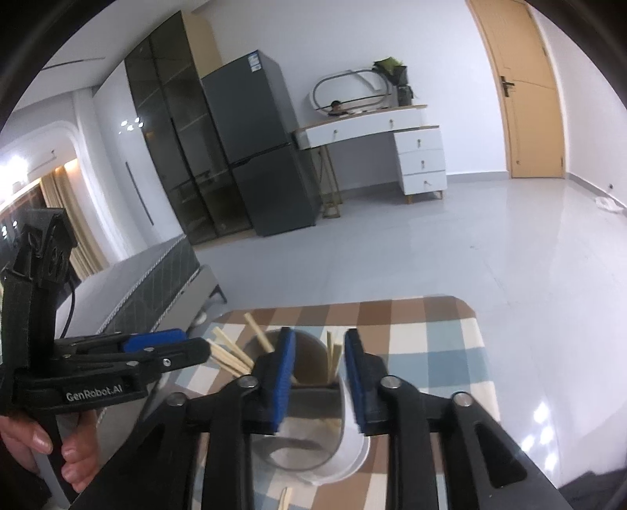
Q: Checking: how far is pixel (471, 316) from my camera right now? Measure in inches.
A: 14.2
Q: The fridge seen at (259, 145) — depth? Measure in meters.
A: 1.465
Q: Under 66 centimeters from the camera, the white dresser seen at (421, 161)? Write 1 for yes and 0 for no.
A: 0
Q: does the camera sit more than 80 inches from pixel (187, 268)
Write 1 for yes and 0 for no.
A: 0
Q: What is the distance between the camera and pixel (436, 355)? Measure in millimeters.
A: 328
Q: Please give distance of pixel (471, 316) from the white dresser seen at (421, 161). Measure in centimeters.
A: 144.9
